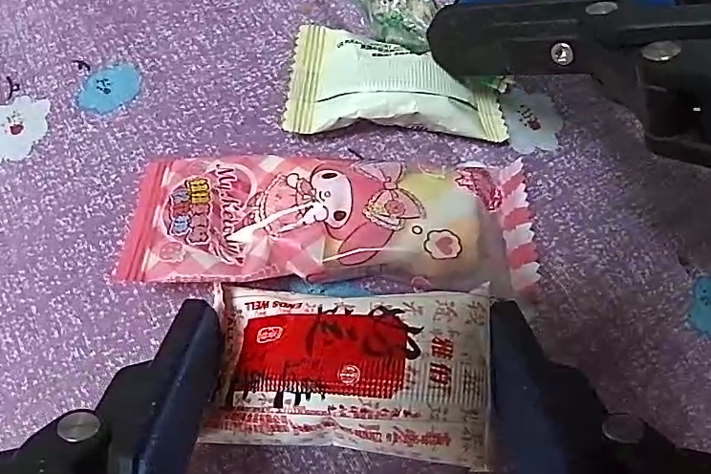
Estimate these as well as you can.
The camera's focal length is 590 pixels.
(1) How long is it, the pink packet at x=329, y=217?
Options: 9.3 centimeters | 5.6 centimeters | 2.0 centimeters | 3.3 centimeters
Solution: 9.3 centimeters
(2) Find the depth of the red-and-white packet at x=348, y=375.
Options: 4.0 centimeters | 6.6 centimeters | 10.8 centimeters
Solution: 10.8 centimeters
(3) Seen from the camera, which is farther off, the pale packet at x=386, y=93 or the pink packet at x=329, y=217?
Options: the pale packet | the pink packet
Solution: the pale packet
